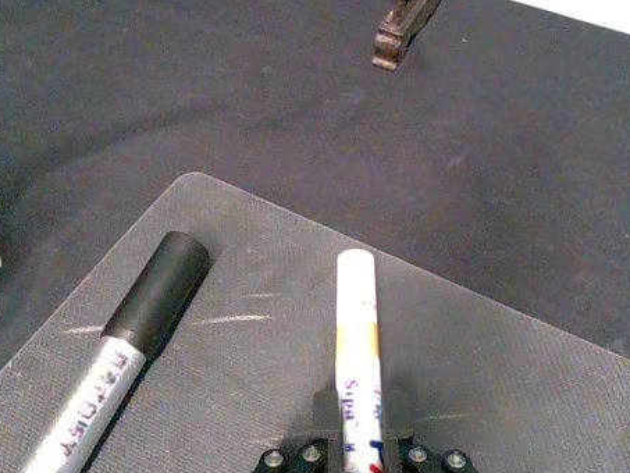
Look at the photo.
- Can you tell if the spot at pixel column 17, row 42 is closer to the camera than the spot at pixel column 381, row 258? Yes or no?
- no
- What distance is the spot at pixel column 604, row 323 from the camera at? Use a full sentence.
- The spot at pixel column 604, row 323 lies at roughly 20 cm from the camera.
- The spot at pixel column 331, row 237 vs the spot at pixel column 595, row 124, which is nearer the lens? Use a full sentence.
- Comparing the spot at pixel column 331, row 237 with the spot at pixel column 595, row 124, the nearer to the camera is the spot at pixel column 331, row 237.
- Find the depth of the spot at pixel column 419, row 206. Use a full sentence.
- The spot at pixel column 419, row 206 appears at a camera distance of 24 cm.
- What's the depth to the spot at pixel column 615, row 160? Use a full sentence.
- Relative to the camera, the spot at pixel column 615, row 160 sits at a depth of 25 cm.
